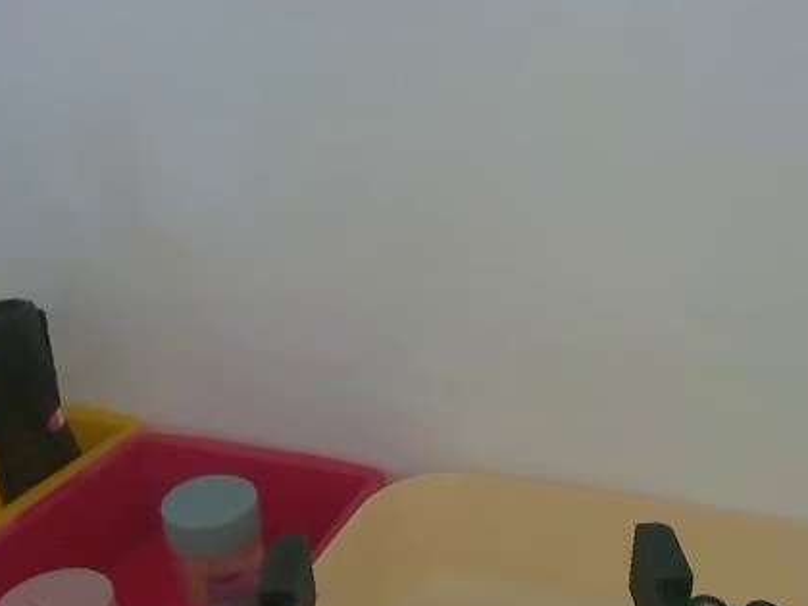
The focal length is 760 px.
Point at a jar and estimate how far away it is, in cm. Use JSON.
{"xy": [210, 512], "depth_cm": 38.4}
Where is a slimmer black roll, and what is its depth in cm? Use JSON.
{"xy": [0, 339], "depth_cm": 41.3}
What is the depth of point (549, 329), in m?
0.40
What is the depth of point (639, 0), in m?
0.32
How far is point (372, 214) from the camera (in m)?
0.40
